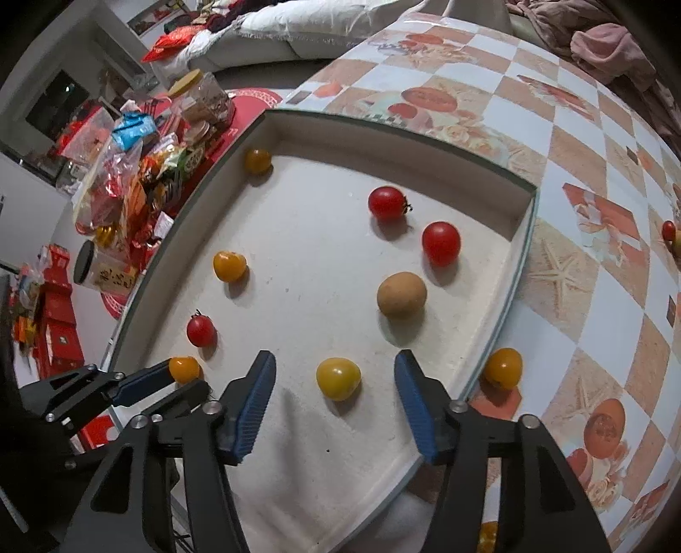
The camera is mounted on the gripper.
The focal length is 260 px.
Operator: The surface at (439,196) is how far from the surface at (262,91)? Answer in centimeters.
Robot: around 72.3 centimeters
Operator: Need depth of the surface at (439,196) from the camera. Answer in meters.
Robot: around 0.151 meters
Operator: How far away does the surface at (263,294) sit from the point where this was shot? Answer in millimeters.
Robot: around 163 millimeters
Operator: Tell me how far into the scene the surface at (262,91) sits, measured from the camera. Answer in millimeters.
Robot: around 576 millimeters
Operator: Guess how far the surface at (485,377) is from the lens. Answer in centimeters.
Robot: around 12.0 centimeters
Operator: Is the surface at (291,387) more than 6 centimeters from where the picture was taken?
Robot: yep
